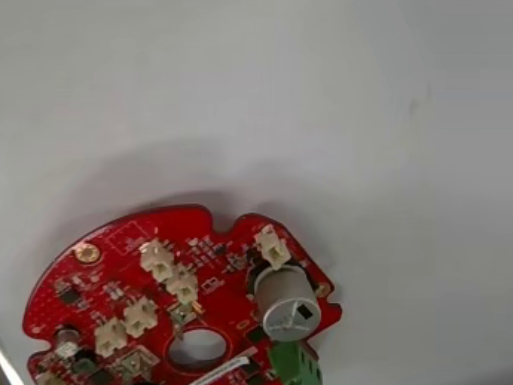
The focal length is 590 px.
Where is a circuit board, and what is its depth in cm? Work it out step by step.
Position in the image: (113, 309)
Edges: (29, 370), (323, 272)
Apparent size = √((323 - 29)² + (370 - 272)²) = 310 px
True size ≈ 9.2 cm
Depth = focal length · true size / apparent size = 590 · 9.2 / 310 = 17.5 cm
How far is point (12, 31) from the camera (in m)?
0.151
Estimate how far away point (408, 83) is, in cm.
16.0
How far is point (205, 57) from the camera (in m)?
0.155
